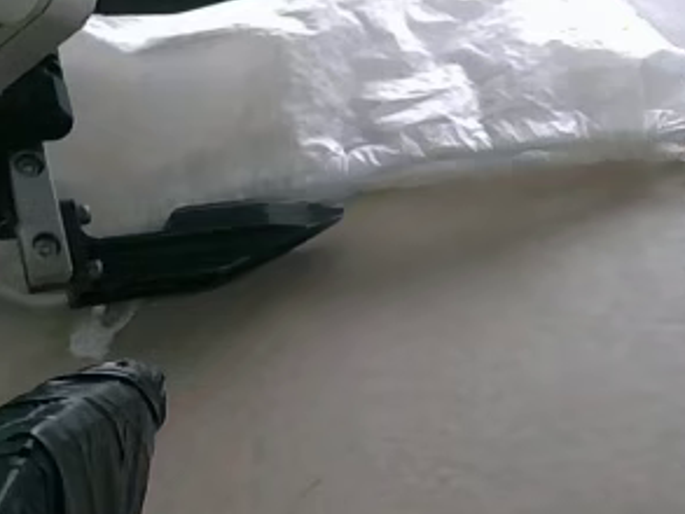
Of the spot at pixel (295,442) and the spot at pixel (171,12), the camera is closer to the spot at pixel (295,442).
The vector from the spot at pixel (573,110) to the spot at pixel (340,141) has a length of 3 inches.
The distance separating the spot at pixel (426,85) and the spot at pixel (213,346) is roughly 4 inches.
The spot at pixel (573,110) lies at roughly 11 inches from the camera.
